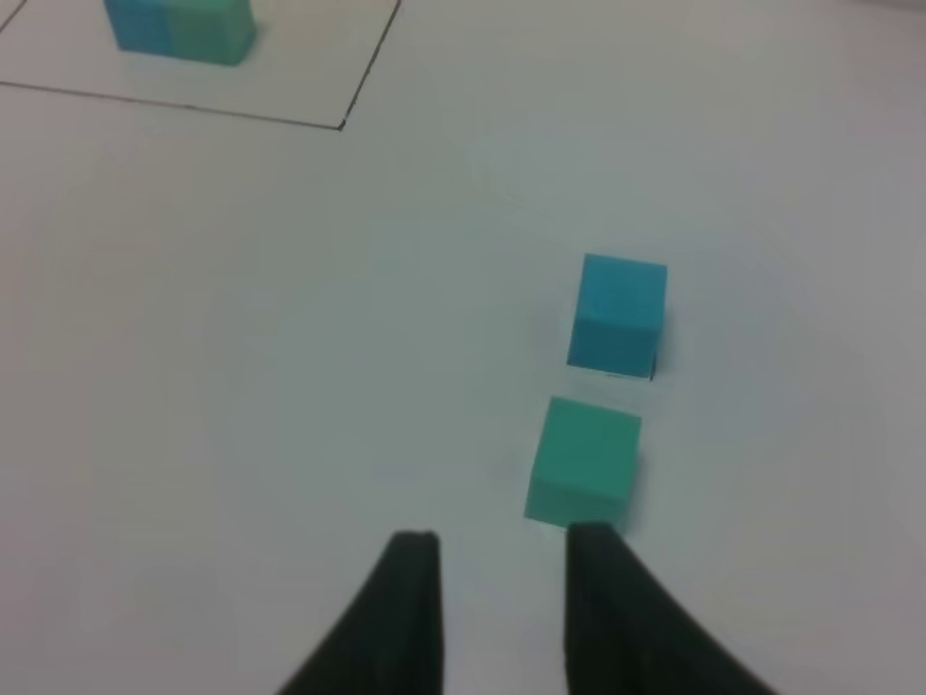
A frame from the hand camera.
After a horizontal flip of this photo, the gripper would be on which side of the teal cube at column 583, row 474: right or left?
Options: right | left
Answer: right
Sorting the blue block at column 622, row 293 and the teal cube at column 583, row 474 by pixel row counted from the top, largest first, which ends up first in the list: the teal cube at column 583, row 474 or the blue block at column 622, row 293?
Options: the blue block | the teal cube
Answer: the teal cube
